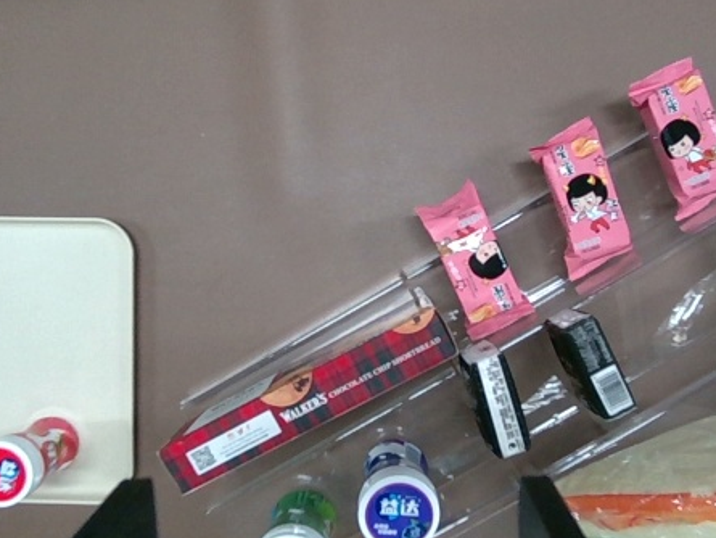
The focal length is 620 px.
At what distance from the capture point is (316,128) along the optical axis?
22.45 inches

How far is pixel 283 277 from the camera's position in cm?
57.6

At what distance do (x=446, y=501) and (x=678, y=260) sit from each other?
0.309 meters

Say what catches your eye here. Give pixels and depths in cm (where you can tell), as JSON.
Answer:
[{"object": "clear rack", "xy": [665, 342]}, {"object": "red tartan box", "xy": [308, 405], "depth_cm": 46.5}, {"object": "wrapped sandwich", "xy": [681, 501], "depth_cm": 34.7}]

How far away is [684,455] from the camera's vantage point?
0.381 meters

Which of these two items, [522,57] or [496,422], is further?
[522,57]

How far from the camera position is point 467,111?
1.852 feet

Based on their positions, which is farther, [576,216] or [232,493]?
[232,493]

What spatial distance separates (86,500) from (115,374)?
12.2cm

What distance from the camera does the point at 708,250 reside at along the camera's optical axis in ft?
1.830

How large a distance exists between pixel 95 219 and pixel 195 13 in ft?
0.689

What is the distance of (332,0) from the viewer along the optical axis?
0.566 meters

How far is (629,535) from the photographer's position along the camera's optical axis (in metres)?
0.370

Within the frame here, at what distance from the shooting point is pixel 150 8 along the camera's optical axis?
0.573 m

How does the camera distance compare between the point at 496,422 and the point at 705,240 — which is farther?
the point at 705,240

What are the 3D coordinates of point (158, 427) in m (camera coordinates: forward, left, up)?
(0.585, 0.186, -0.148)

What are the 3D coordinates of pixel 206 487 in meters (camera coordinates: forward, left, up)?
(0.583, 0.141, -0.204)

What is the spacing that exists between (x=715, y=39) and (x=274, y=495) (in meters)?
0.587
